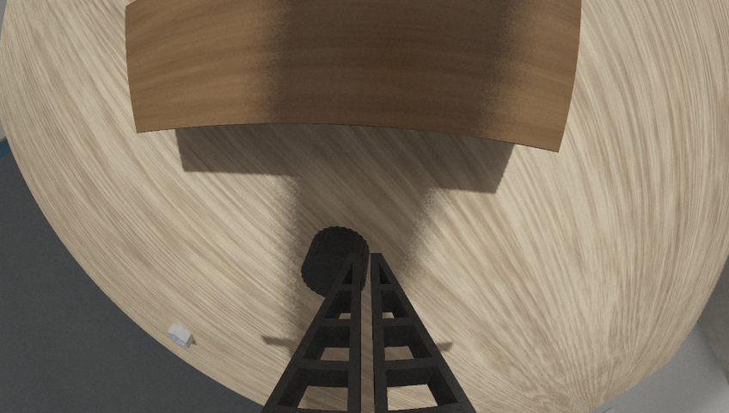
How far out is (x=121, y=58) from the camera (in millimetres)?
81

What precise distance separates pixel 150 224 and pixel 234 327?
107 millimetres

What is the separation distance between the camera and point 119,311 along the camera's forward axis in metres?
0.32

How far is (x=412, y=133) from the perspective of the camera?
93 millimetres

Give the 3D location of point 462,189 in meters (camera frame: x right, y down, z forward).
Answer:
(0.040, -0.007, 0.102)

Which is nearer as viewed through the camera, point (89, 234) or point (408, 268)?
point (408, 268)

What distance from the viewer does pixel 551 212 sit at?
10.2 centimetres

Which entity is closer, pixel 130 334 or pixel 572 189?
pixel 572 189

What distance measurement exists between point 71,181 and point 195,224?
0.17 metres

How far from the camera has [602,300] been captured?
5.19 inches

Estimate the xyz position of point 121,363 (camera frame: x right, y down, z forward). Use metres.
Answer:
(-0.435, 0.281, 0.265)

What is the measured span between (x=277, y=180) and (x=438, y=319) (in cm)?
12.2

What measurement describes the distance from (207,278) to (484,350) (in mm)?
209

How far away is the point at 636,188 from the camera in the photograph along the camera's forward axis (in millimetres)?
88

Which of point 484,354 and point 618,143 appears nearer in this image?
point 618,143

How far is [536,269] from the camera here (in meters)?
0.12

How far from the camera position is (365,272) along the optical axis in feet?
0.36
